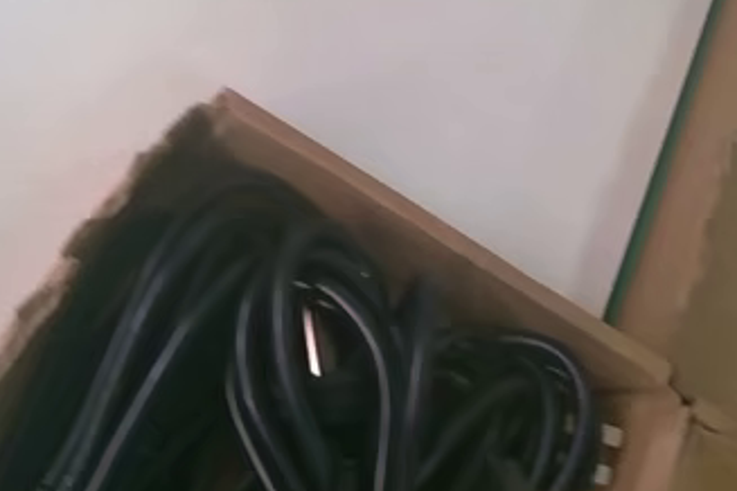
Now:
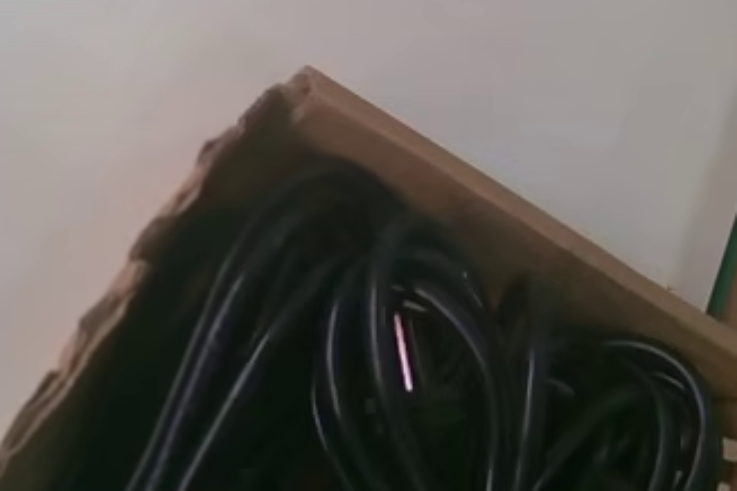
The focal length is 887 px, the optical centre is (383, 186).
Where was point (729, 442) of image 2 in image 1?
[611, 429]
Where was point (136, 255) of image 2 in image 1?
[68, 253]
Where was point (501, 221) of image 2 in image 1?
[402, 227]
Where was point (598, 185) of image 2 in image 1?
[505, 199]
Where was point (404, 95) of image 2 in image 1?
[325, 115]
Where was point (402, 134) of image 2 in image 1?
[311, 148]
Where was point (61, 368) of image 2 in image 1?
out of view
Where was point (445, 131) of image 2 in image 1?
[362, 148]
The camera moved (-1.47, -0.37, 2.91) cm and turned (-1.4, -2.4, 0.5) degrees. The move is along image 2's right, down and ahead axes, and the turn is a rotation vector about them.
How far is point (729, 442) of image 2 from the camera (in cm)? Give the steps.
In image 1: (611, 429)
Lens distortion: small
Corrected for the turn = (611, 429) rotated by (1.4, 2.4, -0.5) degrees = (652, 406)
Shift in x = 652 - 729 = -77 px
Pixels from centre = 652 - 383 = 269 px
Depth = (focal length × move right - pixels from centre × move ahead) / shift = (887 × (-1.47) - 269 × 2.91) / (-77) = (-1303.89 - 782.79) / (-77) = -2086.68 / (-77) = 27.1 cm
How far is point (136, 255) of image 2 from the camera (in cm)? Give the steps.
In image 1: (68, 253)
Lens distortion: small
Corrected for the turn = (68, 253) rotated by (1.4, 2.4, -0.5) degrees = (110, 233)
Shift in x = 110 - 136 = -26 px
Pixels from centre = 110 - 383 = -273 px
Depth = (focal length × move right - pixels from centre × move ahead) / shift = (887 × (-1.47) - (-273) × 2.91) / (-26) = (-1303.89 - (-794.43)) / (-26) = -509.46 / (-26) = 19.6 cm
